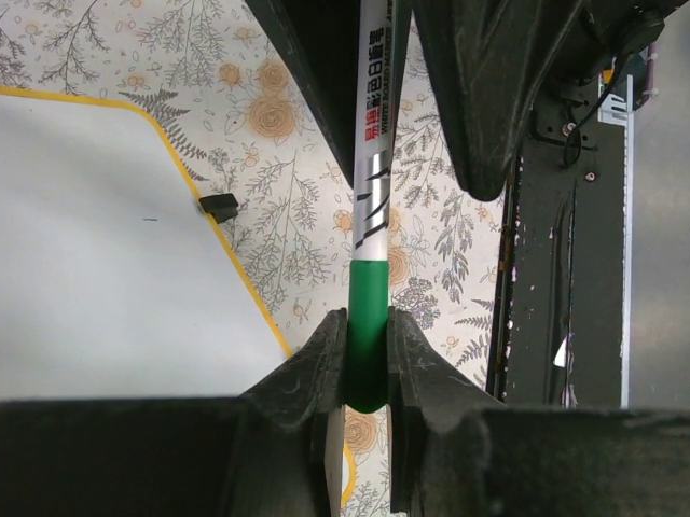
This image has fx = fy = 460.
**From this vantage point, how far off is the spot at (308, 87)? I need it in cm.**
12.6

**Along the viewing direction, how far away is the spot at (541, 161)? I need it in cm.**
46.2

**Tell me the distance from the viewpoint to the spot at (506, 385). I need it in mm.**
415

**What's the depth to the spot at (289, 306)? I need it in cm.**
40.6

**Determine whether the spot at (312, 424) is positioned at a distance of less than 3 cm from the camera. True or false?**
False

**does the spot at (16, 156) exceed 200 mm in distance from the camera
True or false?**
True

